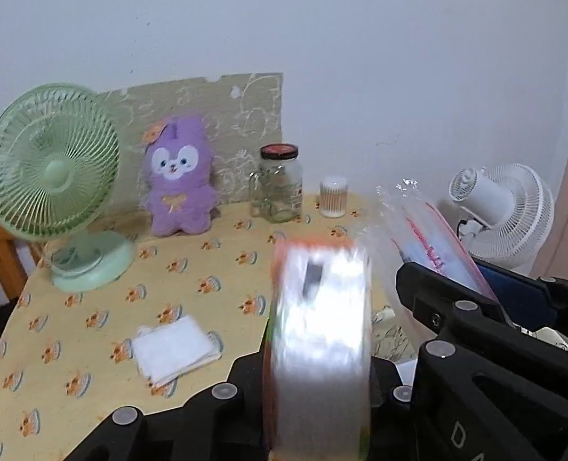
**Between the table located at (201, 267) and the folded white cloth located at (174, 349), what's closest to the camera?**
folded white cloth

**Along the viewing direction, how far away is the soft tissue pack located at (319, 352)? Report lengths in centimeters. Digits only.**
7.0

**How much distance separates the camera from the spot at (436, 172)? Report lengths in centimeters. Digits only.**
81.4

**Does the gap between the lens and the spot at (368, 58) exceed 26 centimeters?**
yes

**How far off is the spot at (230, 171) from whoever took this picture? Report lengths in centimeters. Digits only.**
69.8

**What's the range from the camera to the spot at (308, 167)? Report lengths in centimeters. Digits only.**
73.3

